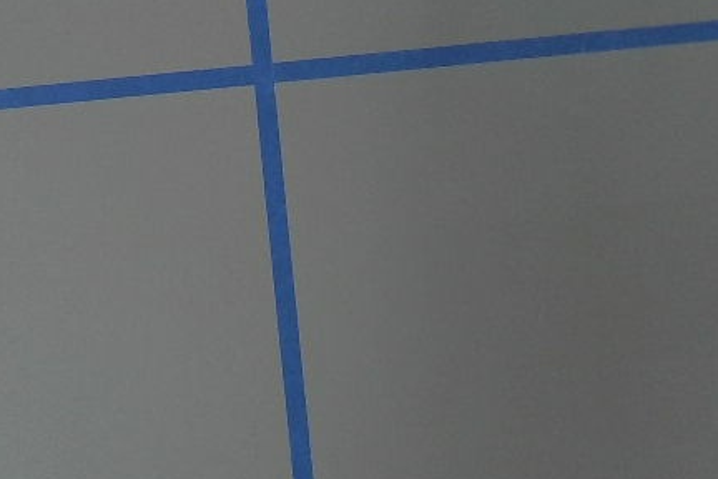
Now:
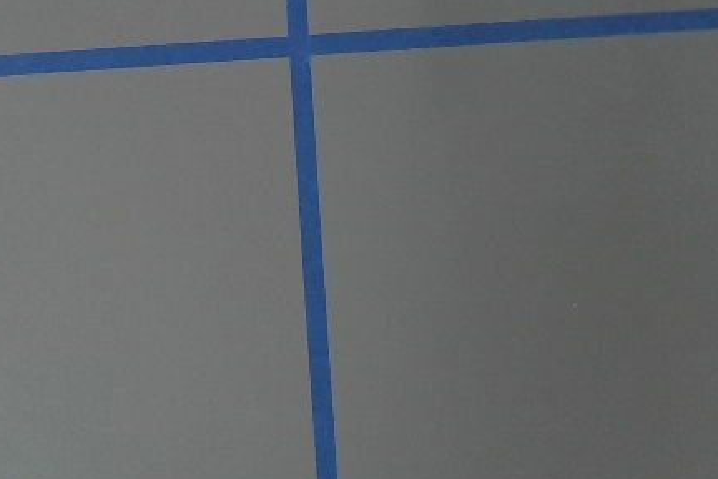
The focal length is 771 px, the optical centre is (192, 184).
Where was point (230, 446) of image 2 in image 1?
[209, 465]
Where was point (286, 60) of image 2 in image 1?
[251, 88]
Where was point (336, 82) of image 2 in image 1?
[301, 108]
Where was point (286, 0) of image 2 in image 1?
[249, 31]
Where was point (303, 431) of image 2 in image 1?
[280, 448]
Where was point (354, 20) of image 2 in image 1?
[316, 48]
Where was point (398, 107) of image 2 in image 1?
[360, 130]
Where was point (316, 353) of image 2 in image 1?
[290, 371]
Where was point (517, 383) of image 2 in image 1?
[487, 394]
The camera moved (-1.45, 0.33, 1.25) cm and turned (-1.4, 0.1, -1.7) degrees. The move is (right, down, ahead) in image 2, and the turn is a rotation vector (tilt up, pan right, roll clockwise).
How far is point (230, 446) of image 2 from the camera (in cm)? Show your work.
Match in image 1: (209, 465)
Lens distortion: small
Without the rotation = (209, 465) rotated by (1.4, -0.1, 1.7) degrees = (200, 444)
Parallax in x = 200 - 230 = -30 px
Pixels from centre = 200 - 192 = 8 px
Depth = (focal length * move right - pixels from centre * move ahead) / parallax = (771 * (-1.45) - 8 * 1.25) / (-30) = (-1117.95 - 10) / (-30) = -1127.95 / (-30) = 37.6 cm
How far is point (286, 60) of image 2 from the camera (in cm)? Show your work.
Match in image 1: (251, 88)
Lens distortion: small
Without the rotation = (251, 88) rotated by (1.4, -0.1, 1.7) degrees = (253, 71)
Parallax in x = 253 - 286 = -33 px
Pixels from centre = 253 - 192 = 61 px
Depth = (focal length * move right - pixels from centre * move ahead) / parallax = (771 * (-1.45) - 61 * 1.25) / (-33) = (-1117.95 - 76.25) / (-33) = -1194.2 / (-33) = 36.2 cm
